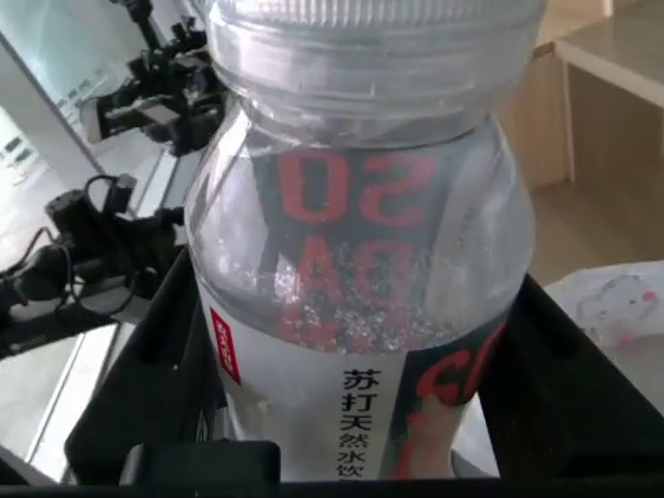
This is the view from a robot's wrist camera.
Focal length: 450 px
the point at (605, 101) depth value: 69.7 cm.
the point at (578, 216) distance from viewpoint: 75.5 cm.
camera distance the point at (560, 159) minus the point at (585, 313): 22.7 cm.
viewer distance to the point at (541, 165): 75.8 cm.
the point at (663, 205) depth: 72.2 cm.
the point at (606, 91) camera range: 69.1 cm.
